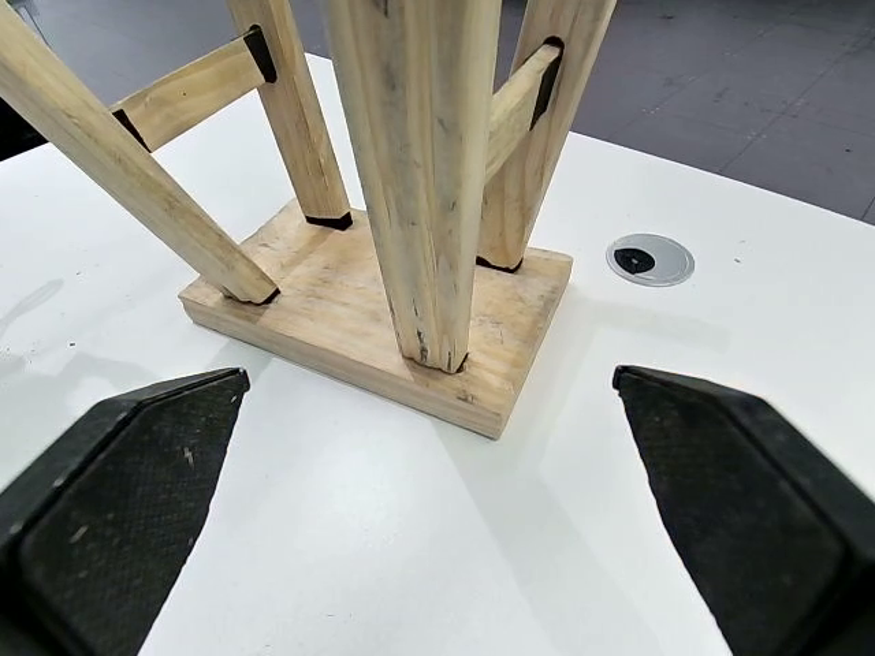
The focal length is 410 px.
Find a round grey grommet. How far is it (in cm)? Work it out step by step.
Location: (650, 258)
Endpoints: (609, 260), (692, 260)
Span in the image = 692 - 609 = 83 px
True span ~ 5.8 cm
Depth = focal length * true span / span in the image = 410 * 5.8 / 83 = 28.7 cm
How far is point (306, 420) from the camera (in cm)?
24.3
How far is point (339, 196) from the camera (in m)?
0.311
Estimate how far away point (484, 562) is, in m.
0.190
